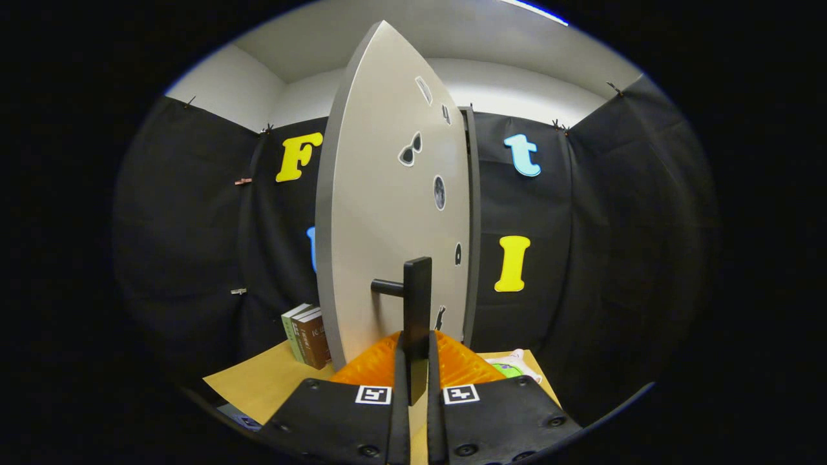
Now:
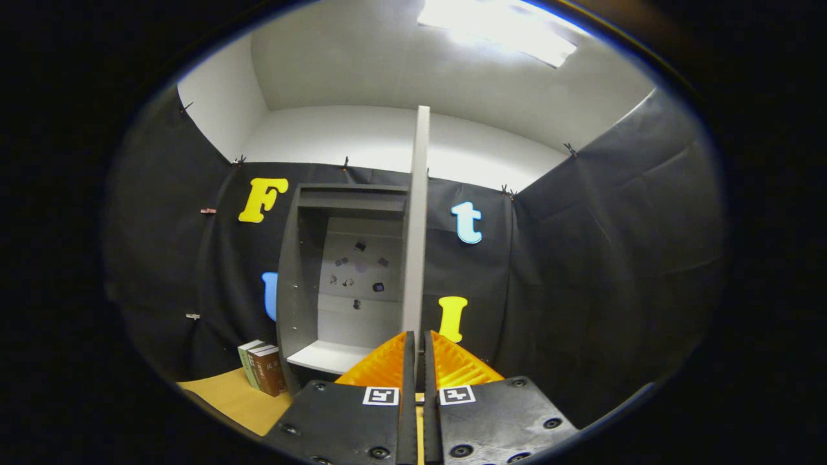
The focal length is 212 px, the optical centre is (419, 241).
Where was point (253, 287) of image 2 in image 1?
[298, 245]
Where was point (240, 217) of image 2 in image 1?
[277, 178]
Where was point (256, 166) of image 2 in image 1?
[285, 129]
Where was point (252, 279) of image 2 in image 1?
[297, 238]
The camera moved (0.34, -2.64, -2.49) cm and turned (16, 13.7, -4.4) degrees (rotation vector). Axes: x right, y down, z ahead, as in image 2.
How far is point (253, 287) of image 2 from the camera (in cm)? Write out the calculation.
Match in image 1: (298, 245)
Lens distortion: too large to triangulate
Estimated depth ≈ 62.3 cm
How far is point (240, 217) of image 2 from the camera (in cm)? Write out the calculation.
Match in image 1: (277, 178)
Lens distortion: too large to triangulate
Estimated depth ≈ 67.0 cm
